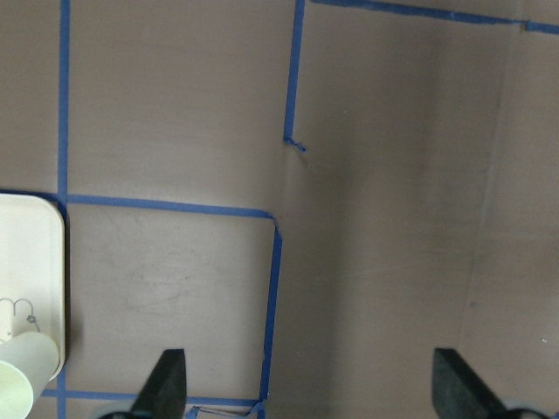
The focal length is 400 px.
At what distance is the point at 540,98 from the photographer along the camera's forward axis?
0.447 metres

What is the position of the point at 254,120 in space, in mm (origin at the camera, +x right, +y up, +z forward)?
(-30, 99, 445)

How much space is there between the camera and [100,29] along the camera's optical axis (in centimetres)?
42.2

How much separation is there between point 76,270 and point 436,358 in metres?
0.446

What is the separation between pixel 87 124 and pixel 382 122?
323 mm

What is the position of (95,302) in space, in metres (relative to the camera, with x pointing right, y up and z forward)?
(-0.223, -0.109, 0.485)

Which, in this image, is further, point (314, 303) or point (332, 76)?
point (314, 303)

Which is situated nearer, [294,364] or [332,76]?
[332,76]

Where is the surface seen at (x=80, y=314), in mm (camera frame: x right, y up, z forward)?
(-242, -125, 487)

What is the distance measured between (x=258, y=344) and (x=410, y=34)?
0.396 m

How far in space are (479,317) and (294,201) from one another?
0.273 meters

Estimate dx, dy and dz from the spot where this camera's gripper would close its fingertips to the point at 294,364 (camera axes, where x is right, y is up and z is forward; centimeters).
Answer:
(0.4, -13.5, 34.8)

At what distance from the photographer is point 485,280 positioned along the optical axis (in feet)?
1.607

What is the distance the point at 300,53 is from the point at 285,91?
0.042 m

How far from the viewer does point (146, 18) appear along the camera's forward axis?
0.421m

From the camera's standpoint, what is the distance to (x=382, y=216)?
18.51 inches

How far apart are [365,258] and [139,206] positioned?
0.884 feet

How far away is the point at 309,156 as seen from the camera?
454mm

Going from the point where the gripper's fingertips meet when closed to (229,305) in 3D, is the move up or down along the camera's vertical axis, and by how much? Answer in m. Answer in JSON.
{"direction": "down", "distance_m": 0.056}

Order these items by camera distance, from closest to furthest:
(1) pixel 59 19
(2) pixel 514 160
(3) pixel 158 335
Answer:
(1) pixel 59 19 < (2) pixel 514 160 < (3) pixel 158 335

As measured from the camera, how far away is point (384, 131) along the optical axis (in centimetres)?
45.0

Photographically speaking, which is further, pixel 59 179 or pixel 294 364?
pixel 294 364

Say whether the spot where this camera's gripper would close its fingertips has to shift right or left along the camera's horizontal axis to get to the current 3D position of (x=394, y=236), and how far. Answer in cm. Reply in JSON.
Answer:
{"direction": "right", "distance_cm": 12.0}

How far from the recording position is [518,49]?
1.428 ft

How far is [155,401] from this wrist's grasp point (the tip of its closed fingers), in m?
0.068

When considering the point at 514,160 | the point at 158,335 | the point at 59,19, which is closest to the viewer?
the point at 59,19

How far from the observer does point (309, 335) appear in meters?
0.500
